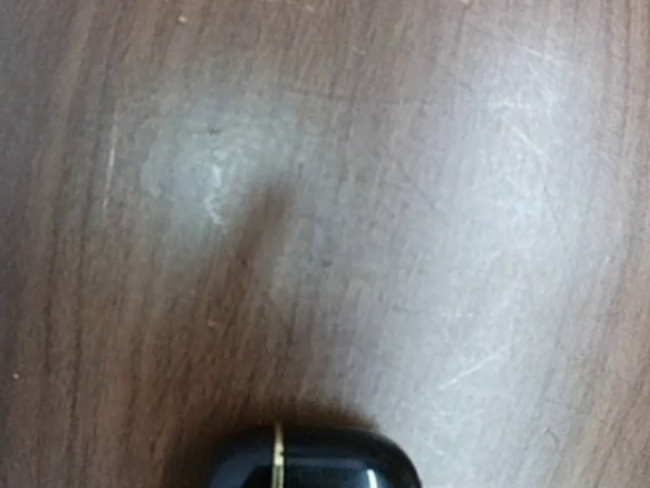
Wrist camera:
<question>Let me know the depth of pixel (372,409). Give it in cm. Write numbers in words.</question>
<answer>Eleven centimetres.</answer>
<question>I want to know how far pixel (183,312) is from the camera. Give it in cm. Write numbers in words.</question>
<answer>Ten centimetres.</answer>
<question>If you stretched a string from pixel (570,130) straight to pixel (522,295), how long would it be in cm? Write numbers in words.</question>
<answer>Four centimetres.</answer>
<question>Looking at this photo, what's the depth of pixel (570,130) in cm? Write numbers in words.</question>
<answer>Twelve centimetres.</answer>
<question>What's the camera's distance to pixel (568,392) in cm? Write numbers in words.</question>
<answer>Eleven centimetres.</answer>
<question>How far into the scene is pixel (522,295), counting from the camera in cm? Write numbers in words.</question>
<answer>Eleven centimetres.</answer>
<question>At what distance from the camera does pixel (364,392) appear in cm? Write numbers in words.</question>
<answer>Eleven centimetres.</answer>
